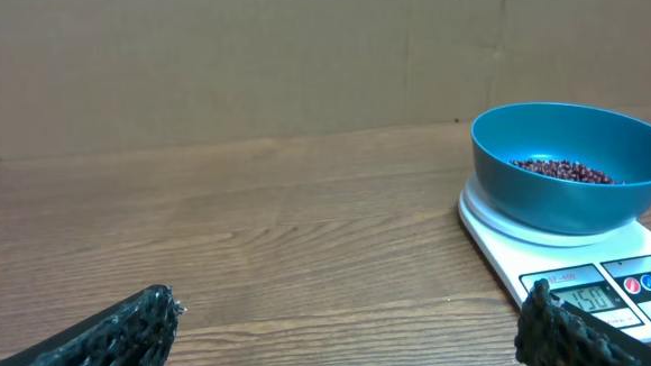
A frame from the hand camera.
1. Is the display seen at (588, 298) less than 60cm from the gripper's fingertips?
yes
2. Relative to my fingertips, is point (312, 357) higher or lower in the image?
Point (312, 357) is lower in the image.
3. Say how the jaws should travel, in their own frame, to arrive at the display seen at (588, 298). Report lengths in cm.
Move 18cm right, 13cm down and 14cm forward.
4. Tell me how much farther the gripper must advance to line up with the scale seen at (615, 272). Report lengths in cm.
Around 16cm forward.
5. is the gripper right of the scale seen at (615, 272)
no
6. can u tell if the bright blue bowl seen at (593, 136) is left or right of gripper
The bright blue bowl seen at (593, 136)? right.
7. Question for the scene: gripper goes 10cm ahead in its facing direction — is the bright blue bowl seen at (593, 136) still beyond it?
yes
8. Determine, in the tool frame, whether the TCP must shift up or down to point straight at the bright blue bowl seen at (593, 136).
Move the gripper down.
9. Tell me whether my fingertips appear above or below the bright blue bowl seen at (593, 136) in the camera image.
The fingertips appear below the bright blue bowl seen at (593, 136) in the camera image.
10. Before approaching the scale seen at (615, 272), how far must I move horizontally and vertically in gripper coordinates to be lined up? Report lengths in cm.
You'd move 21cm right and 13cm down.
